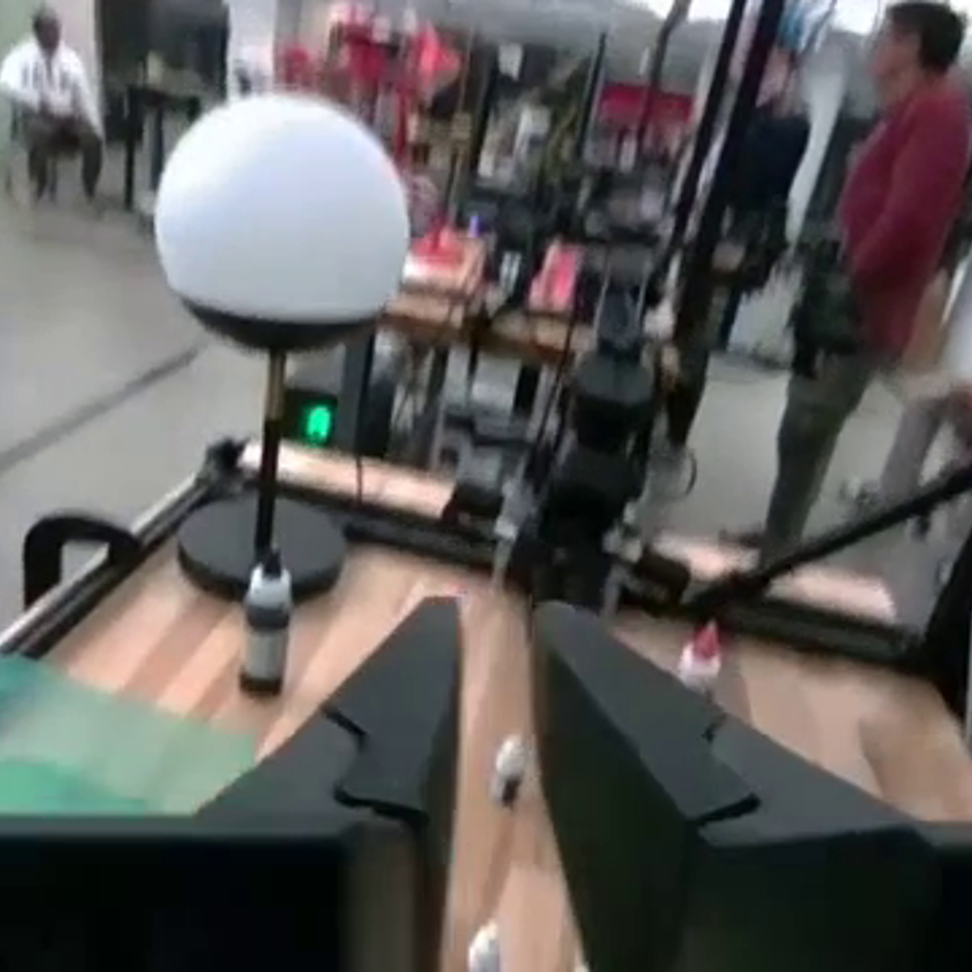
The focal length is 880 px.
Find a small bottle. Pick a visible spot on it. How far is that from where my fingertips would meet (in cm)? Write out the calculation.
Where the fingertips would meet: at (511, 646), depth ≈ 11.0 cm
Small bottle: at (271, 581), depth ≈ 63.1 cm
Ahead = object depth - fingertip depth = 63.1 - 11.0 = 52.1 cm
Right of the fingertips ≈ -12.5 cm
Down from the fingertips ≈ 4.5 cm
Total distance = √(ahead² + right² + down²) = √(52.1² + (-12.5)² + 4.5²) = 53.8 cm
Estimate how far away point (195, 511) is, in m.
0.826
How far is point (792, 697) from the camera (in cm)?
73.6
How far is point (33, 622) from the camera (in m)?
0.652
